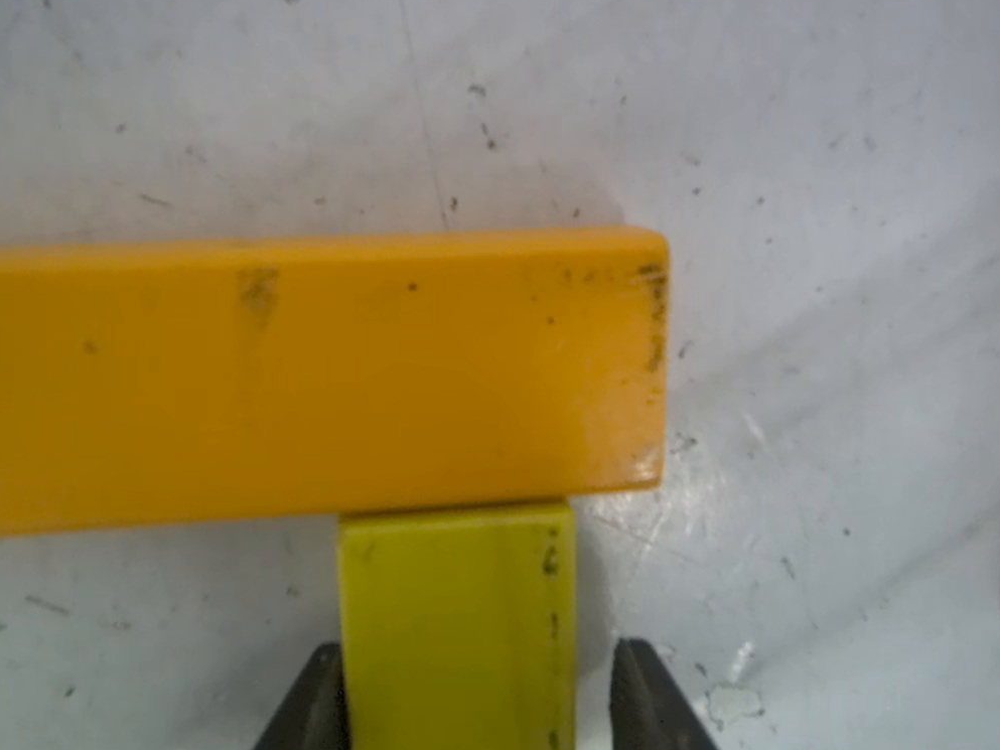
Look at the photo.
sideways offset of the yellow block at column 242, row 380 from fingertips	Left by 2.5 centimetres.
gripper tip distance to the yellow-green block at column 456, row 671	1.5 centimetres.
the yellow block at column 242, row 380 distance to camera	7.5 centimetres.
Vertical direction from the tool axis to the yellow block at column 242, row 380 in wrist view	Up.
